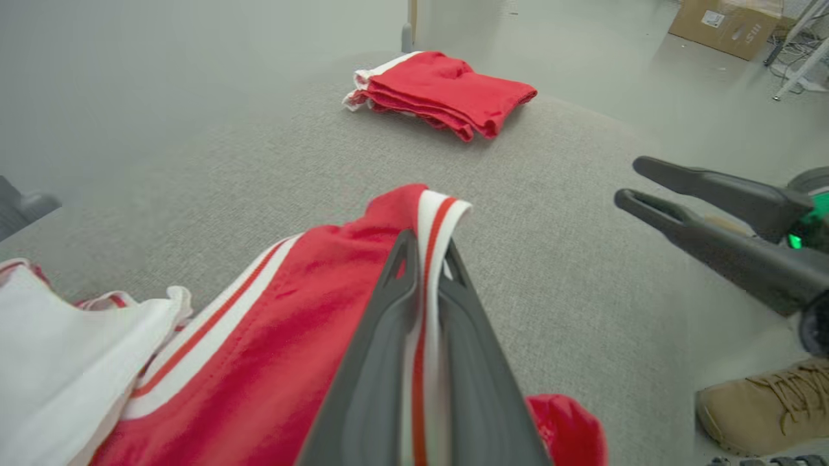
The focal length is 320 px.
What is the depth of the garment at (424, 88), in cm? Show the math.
Actual size ≈ 15.8 cm
Endpoints: (357, 70), (510, 112)
Apparent size = √((510 − 357)² + (112 − 70)²) = 159 px
Depth = focal length × actual size / apparent size = 320 × 15.8 / 159 = 31.8 cm
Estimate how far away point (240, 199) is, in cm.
24.6
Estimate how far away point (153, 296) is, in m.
0.18
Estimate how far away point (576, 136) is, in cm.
36.2
